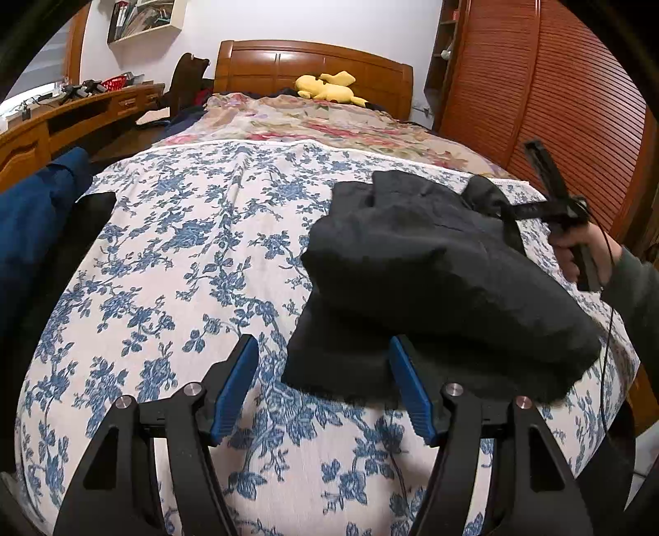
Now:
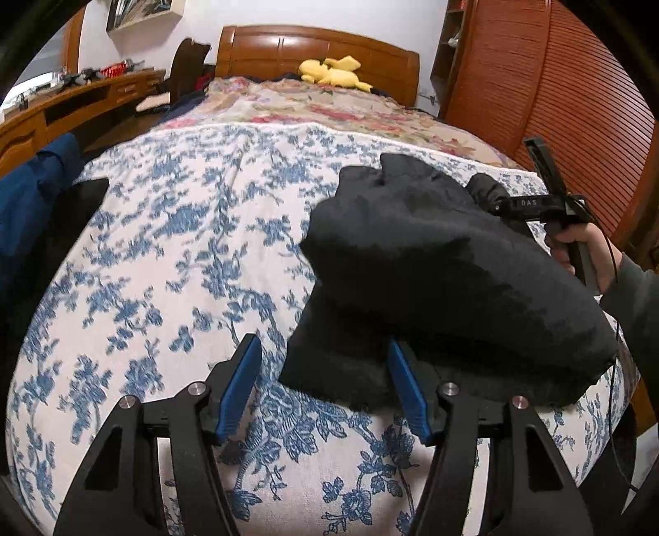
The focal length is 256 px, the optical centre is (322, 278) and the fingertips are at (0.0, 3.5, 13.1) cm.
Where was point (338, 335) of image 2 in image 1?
[333, 334]
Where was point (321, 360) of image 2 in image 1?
[320, 358]
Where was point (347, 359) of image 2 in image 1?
[346, 357]
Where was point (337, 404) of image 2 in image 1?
[333, 397]
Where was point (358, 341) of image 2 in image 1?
[356, 340]
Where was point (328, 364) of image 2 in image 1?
[327, 361]
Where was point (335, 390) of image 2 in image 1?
[334, 384]
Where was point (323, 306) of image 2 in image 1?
[322, 311]
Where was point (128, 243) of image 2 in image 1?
[138, 255]
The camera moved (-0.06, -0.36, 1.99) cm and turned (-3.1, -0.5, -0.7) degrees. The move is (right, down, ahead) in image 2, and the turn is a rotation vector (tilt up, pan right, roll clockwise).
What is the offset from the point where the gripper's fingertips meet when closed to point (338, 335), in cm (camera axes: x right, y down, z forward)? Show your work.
Same point in image 1: (333, 334)
Lens distortion: small
Corrected for the turn = (333, 334) rotated by (3.1, 0.5, 0.7) degrees = (335, 320)
Disparity in y = 320 − 335 = -15 px
Pixels from centre = 320 − 278 = 42 px
Depth = (focal length × move down − pixels from centre × move ahead) ÷ disparity = (256 × (-0.36) − 42 × 1.99) ÷ (-15) = (-92.16 − 83.58) ÷ (-15) = -175.74 ÷ (-15) = 11.7 cm
Right of the camera = (x − centre x) × depth ÷ focal length = (338 − 322) × 11.7 ÷ 256 = 0.7 cm
Down from the camera = (y − centre y) × depth ÷ focal length = (335 − 278) × 11.7 ÷ 256 = 2.6 cm
Offset = (right, down, depth) − fingertips = (0.7, 2.6, 11.7) − (0.0, 3.5, 13.1) = (0.7, -0.9, -1.4) cm
If I closed now, would that point be between the fingertips? maybe
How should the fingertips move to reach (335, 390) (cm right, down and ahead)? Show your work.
Same point in image 1: (334, 384)
Lens distortion: small
Corrected for the turn = (334, 384) rotated by (3.1, 0.5, 0.7) degrees = (335, 368)
Disparity in y = 368 − 390 = -22 px
Pixels from centre = 368 − 278 = 90 px
Depth = (focal length × move down − pixels from centre × move ahead) ÷ disparity = (256 × (-0.36) − 90 × 1.99) ÷ (-22) = (-92.16 − 179.1) ÷ (-22) = -271.26 ÷ (-22) = 12.3 cm
Right of the camera ≈ 0.7 cm
Down from the camera ≈ 5.8 cm
Offset = (right, down, depth) − fingertips = (0.7, 5.8, 12.3) − (0.0, 3.5, 13.1) = (0.7, 2.3, -0.8) cm
If I closed now, would that point be between the fingertips? no
